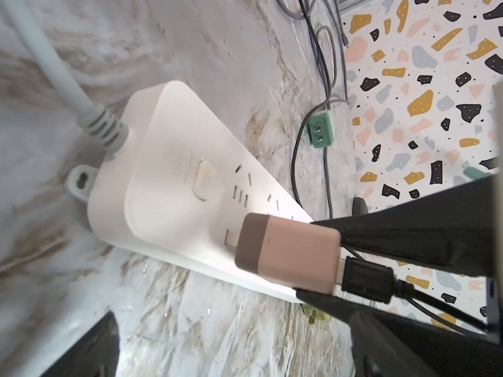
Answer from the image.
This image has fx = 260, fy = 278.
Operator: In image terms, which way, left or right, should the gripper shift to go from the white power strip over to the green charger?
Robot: Right
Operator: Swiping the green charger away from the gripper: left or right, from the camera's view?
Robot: Right
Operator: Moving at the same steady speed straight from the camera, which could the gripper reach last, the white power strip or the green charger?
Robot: The green charger
